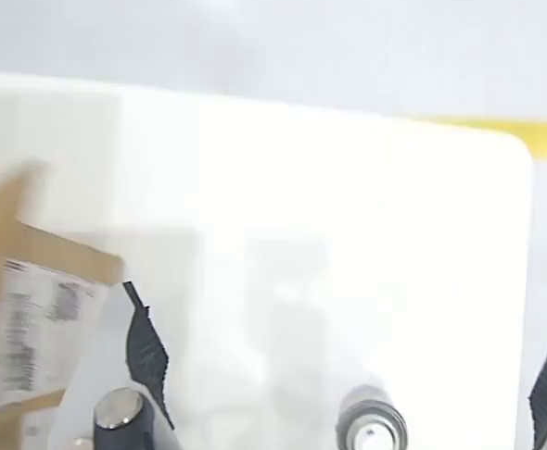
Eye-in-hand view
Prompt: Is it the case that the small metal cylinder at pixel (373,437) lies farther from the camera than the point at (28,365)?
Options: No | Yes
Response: No

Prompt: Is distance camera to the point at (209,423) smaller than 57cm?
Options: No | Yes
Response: Yes

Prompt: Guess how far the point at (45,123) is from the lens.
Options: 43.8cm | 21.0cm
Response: 43.8cm

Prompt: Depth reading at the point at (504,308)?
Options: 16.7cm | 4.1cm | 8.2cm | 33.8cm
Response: 33.8cm

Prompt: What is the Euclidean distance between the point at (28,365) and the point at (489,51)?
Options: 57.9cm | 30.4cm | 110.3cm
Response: 110.3cm

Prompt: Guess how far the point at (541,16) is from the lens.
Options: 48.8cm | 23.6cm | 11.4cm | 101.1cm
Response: 101.1cm

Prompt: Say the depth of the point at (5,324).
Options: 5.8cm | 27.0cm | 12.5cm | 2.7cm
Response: 27.0cm

